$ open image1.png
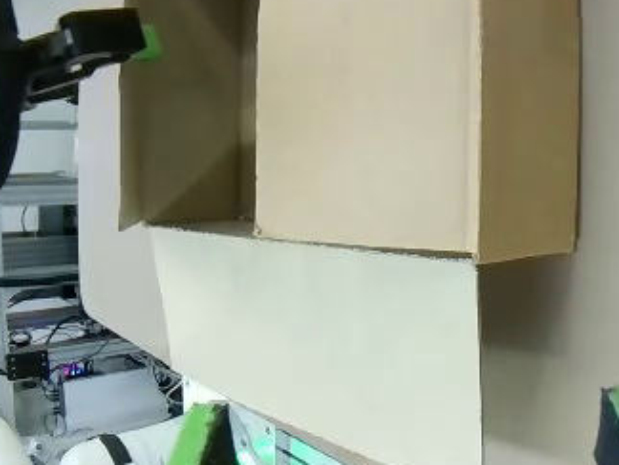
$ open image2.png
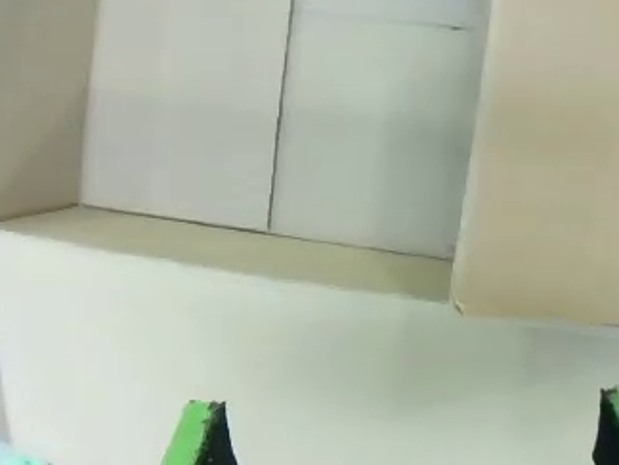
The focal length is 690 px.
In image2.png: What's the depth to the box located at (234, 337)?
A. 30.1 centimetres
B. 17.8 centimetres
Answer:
A. 30.1 centimetres
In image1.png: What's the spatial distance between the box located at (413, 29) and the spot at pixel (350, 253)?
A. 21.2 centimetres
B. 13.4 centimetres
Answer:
B. 13.4 centimetres
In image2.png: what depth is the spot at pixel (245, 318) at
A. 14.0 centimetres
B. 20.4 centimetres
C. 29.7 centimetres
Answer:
C. 29.7 centimetres
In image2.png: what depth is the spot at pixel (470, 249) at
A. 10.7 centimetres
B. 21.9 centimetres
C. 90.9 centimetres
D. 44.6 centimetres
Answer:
B. 21.9 centimetres
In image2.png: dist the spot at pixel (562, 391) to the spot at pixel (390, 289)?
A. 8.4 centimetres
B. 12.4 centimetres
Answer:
A. 8.4 centimetres
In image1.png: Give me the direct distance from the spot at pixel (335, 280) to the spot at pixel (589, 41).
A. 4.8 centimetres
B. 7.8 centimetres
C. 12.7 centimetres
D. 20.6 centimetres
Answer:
D. 20.6 centimetres
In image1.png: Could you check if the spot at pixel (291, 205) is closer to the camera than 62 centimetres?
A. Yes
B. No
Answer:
A. Yes
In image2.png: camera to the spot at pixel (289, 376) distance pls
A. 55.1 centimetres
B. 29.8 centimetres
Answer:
B. 29.8 centimetres
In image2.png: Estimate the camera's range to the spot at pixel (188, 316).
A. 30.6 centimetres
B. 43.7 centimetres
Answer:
A. 30.6 centimetres
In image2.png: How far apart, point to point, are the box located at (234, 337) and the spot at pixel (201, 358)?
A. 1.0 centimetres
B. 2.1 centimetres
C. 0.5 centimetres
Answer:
B. 2.1 centimetres
